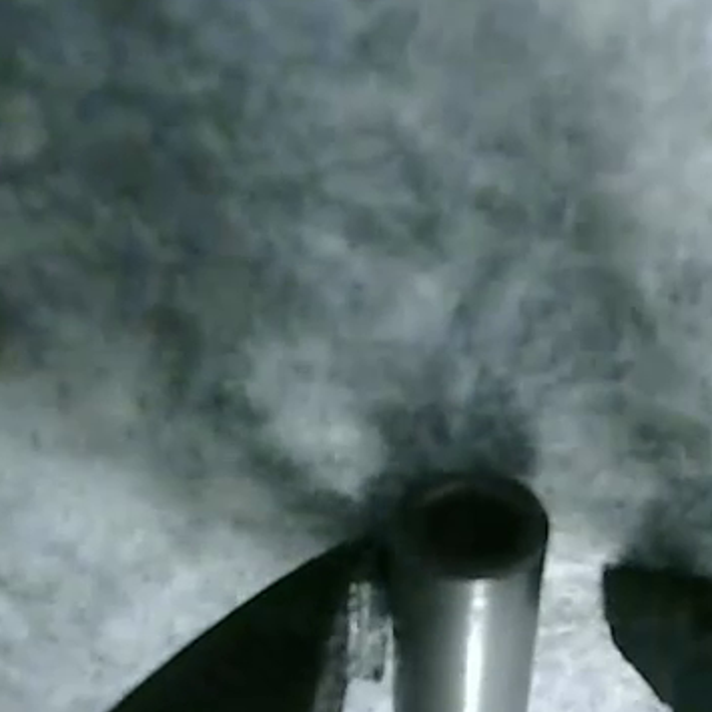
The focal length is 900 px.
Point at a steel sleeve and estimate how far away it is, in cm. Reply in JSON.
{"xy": [464, 642], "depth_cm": 9.6}
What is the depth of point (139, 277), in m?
0.09
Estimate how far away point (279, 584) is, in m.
0.10
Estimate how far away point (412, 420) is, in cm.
9.3
